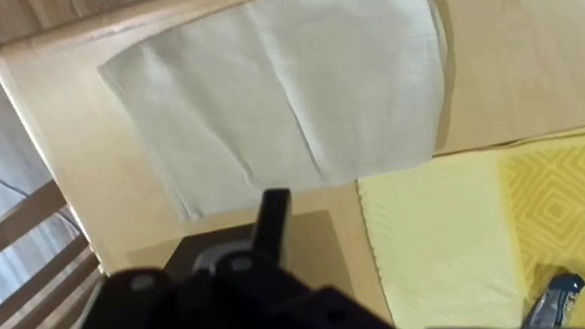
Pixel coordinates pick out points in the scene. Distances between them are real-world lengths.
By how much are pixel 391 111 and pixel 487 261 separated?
0.220 meters

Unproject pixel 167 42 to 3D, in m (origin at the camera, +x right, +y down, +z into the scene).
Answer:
(-0.130, -0.128, 0.594)

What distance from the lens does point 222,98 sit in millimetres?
613

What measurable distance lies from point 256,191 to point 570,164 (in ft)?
1.156

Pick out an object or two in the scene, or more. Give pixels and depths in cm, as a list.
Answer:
- box (209, 242): 67.8 cm

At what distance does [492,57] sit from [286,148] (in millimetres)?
242

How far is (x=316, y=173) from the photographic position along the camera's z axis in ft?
2.076

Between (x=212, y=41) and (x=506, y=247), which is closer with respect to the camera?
(x=212, y=41)

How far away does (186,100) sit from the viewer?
0.618m

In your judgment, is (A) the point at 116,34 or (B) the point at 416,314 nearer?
(A) the point at 116,34

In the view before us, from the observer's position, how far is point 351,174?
0.612m

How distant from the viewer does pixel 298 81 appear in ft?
1.917

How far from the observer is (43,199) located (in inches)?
34.28

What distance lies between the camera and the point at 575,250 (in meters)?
0.615

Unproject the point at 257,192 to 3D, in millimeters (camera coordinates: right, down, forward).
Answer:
(-40, 33, 654)

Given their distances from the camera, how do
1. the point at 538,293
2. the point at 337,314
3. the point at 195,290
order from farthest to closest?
the point at 538,293 → the point at 195,290 → the point at 337,314

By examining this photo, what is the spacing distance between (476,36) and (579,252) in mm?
281

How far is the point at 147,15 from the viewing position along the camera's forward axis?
1.937ft
